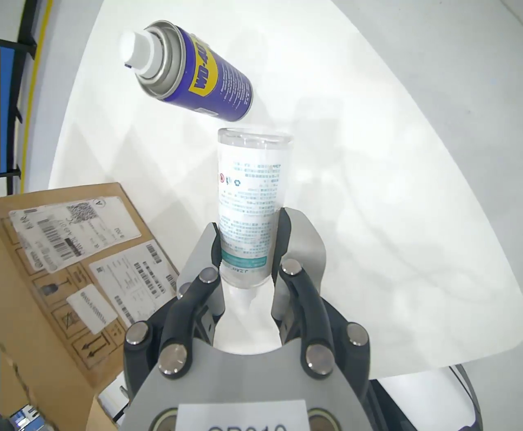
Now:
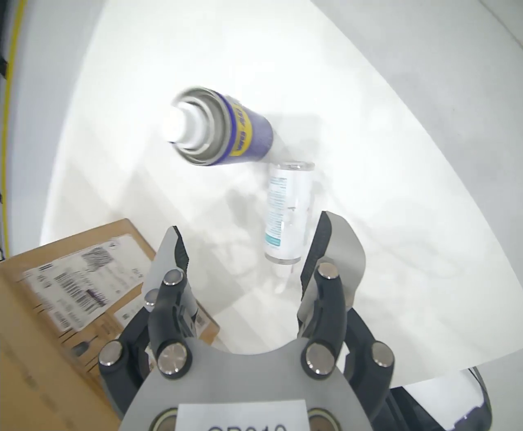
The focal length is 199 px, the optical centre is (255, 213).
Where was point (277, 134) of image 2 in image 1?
[258, 95]
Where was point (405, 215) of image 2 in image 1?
[383, 182]
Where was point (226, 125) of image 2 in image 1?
[181, 53]
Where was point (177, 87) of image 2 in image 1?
hidden
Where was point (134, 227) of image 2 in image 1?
[124, 192]
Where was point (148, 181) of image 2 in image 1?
[138, 145]
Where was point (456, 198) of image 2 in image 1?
[440, 165]
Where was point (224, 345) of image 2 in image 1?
hidden
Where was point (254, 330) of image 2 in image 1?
[229, 303]
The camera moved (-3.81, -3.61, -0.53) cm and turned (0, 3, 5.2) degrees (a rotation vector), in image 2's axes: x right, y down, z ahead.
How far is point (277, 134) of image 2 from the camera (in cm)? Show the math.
Same point in image 1: (258, 95)
Lens distortion: small
Corrected for the turn = (258, 95) rotated by (0, -3, -5.2) degrees = (237, 95)
Disparity in x = 237 - 277 = -40 px
Pixels from centre = 237 - 255 = -18 px
Depth = (focal length × move right - pixels from centre × move ahead) / disparity = (199 × (-3.81) - (-18) × (-0.53)) / (-40) = (-758.19 - 9.54) / (-40) = -767.73 / (-40) = 19.2 cm
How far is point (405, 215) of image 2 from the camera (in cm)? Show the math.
Same point in image 1: (383, 182)
Lens distortion: too large to triangulate
Depth by eye ≈ 17.1 cm
